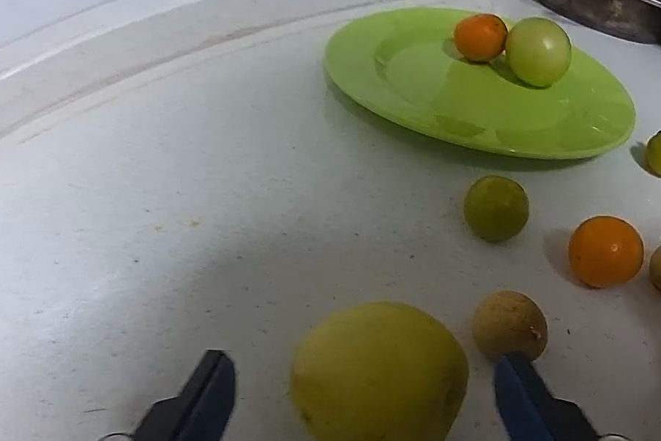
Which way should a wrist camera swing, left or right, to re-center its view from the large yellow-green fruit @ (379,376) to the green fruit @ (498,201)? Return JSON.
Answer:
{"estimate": "right"}
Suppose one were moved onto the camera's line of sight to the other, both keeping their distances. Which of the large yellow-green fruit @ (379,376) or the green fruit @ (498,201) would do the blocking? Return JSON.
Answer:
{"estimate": "the large yellow-green fruit"}
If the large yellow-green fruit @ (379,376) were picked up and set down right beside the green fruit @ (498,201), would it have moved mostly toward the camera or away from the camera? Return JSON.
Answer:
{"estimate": "away from the camera"}
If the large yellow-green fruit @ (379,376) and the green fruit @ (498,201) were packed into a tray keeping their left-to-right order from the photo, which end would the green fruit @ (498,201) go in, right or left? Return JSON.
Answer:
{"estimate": "right"}
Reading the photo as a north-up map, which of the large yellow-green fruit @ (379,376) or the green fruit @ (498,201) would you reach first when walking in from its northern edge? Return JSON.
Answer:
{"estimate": "the green fruit"}
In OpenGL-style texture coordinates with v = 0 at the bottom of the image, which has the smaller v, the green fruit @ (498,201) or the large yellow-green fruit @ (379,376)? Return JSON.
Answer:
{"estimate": "the large yellow-green fruit"}
